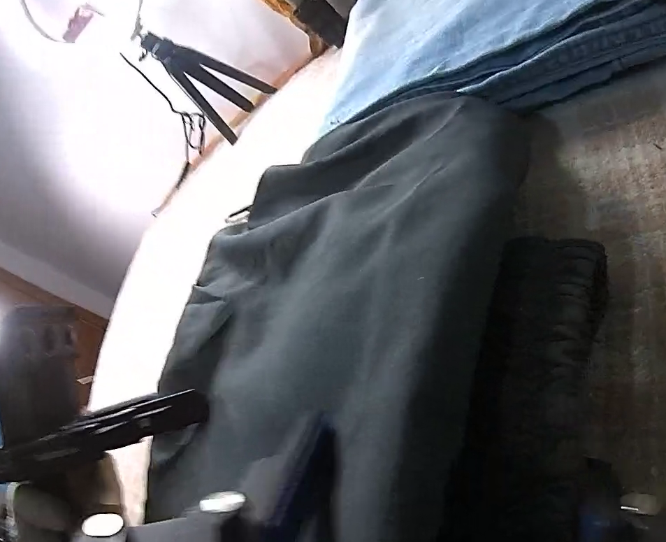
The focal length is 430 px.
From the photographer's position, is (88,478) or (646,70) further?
(88,478)

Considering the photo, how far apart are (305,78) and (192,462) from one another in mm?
384

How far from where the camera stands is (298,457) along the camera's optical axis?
89 millimetres

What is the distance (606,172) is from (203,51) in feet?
2.047

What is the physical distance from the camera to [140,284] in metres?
0.698

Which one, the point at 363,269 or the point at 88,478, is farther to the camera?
the point at 88,478

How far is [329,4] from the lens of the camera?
16.13 inches

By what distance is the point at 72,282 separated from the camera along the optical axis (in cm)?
174.0

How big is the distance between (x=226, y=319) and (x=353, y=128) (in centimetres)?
10.8

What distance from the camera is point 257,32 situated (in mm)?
523

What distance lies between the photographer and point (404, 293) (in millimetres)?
105

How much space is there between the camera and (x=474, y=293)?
0.094 metres

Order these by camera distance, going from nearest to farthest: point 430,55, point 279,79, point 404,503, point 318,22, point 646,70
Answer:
point 404,503
point 646,70
point 430,55
point 318,22
point 279,79

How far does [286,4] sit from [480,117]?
39.1cm

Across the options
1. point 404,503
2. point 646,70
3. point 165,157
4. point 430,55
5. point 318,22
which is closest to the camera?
point 404,503

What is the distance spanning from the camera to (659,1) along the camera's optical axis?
0.319ft

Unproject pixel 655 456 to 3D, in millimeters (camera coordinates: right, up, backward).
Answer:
(67, -39, -66)

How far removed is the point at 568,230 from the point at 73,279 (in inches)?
82.88

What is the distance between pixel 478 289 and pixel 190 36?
2.077 ft

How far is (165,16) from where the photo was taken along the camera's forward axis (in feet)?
1.723

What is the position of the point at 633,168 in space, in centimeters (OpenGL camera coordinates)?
(8.6, 3.2, -10.2)

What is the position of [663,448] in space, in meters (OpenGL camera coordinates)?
(0.068, -0.038, -0.065)

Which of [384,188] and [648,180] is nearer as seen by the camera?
[648,180]
